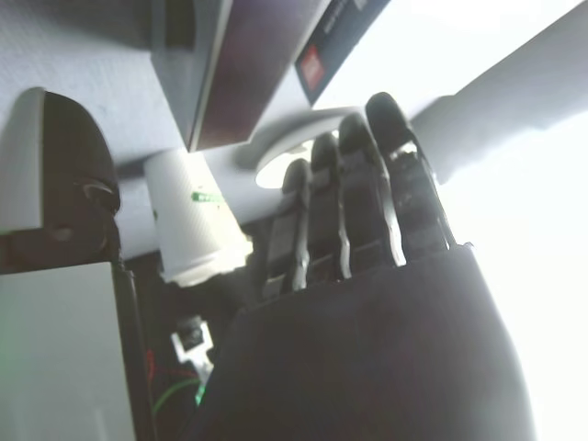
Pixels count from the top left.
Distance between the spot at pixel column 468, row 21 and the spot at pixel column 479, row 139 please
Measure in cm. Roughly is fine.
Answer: 35
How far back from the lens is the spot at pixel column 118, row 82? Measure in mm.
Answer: 181
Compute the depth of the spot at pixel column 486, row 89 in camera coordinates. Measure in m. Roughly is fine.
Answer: 0.46
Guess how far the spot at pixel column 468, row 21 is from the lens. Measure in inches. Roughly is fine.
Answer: 8
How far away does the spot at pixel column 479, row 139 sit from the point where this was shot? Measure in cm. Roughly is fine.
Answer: 50
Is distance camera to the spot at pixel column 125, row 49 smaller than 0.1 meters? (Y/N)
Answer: N.
